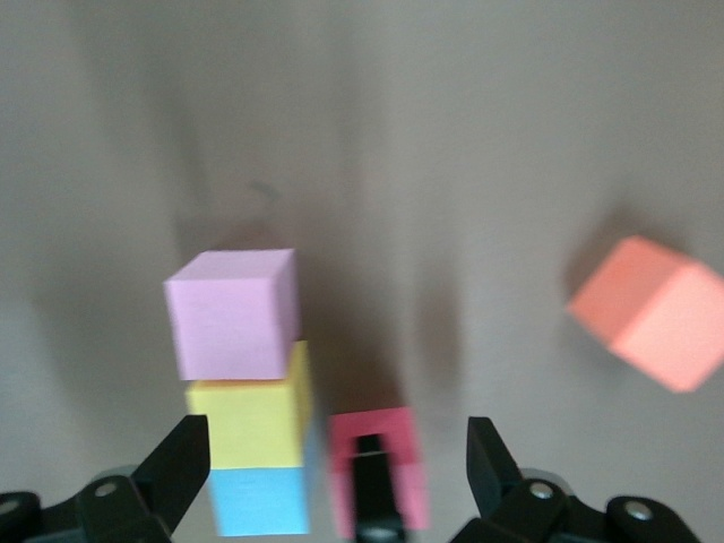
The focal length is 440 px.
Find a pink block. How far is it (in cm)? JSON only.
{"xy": [232, 299], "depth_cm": 23.6}
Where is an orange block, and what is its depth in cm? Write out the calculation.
Pixel: (652, 302)
Opposite edges: (627, 361), (694, 260)
Span in the image = √((694 − 627)² + (361 − 260)²) = 121 px
Physical span ≈ 6.6 cm
Depth = focal length × physical span / span in the image = 440 × 6.6 / 121 = 24.0 cm
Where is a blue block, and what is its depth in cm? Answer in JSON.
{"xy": [257, 500], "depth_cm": 28.1}
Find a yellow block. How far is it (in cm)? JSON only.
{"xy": [257, 417], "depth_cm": 26.2}
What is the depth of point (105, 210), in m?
0.283
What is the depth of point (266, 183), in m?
0.278
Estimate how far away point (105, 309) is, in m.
0.306
